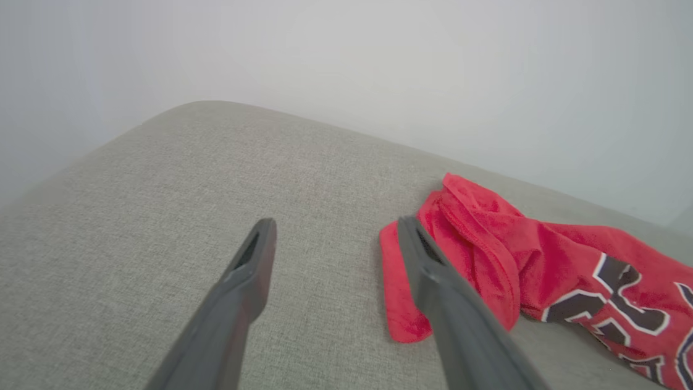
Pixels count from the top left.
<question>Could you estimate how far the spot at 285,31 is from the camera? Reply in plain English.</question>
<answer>In camera coordinates, the spot at 285,31 has a depth of 54.1 centimeters.</answer>
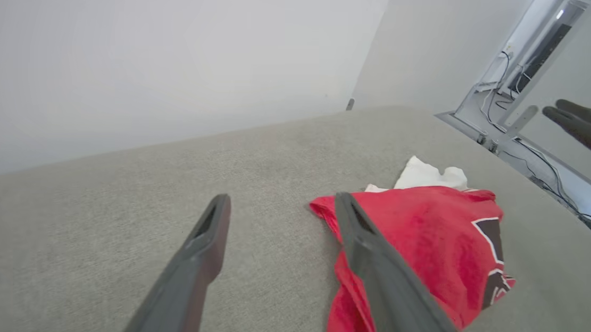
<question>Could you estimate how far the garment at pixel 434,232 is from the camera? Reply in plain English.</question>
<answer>In camera coordinates, the garment at pixel 434,232 has a depth of 24.9 centimeters.</answer>
